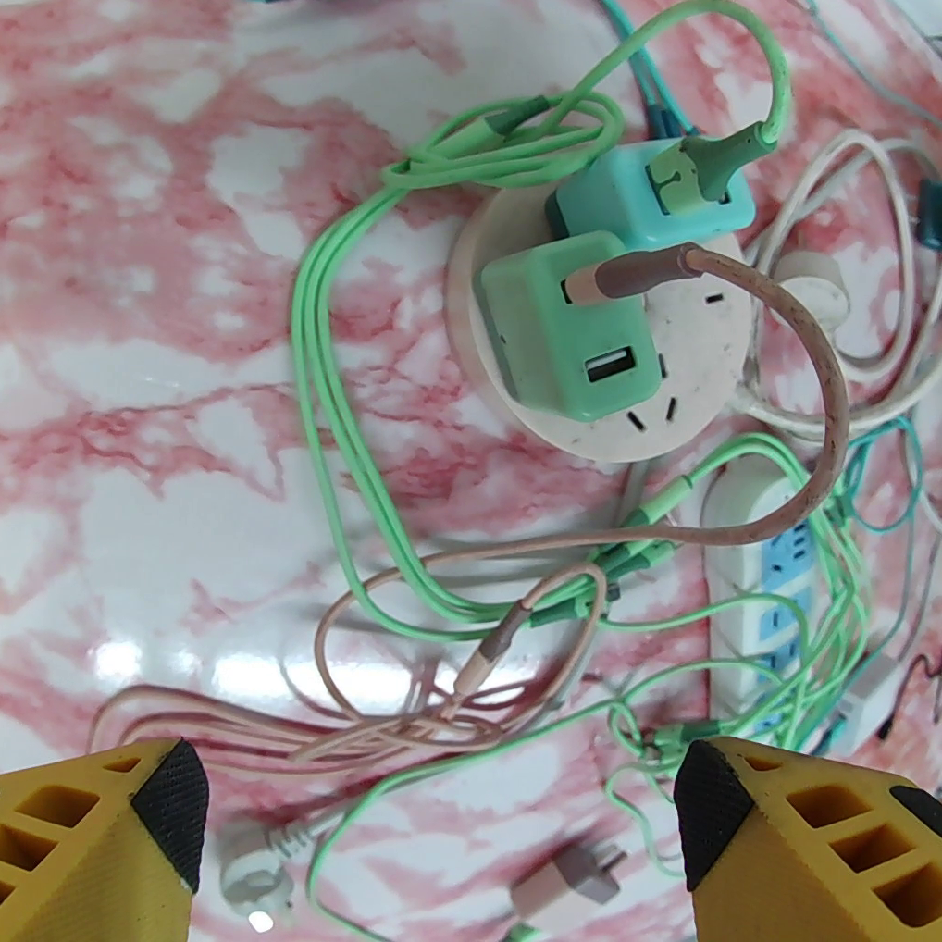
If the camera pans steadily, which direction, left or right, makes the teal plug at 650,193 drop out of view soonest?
Left.
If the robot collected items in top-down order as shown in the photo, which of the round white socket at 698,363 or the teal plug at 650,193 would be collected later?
The round white socket.
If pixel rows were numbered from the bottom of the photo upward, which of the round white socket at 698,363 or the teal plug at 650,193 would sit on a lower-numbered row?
The round white socket.
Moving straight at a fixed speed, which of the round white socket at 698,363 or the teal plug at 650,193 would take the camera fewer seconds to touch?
The teal plug.
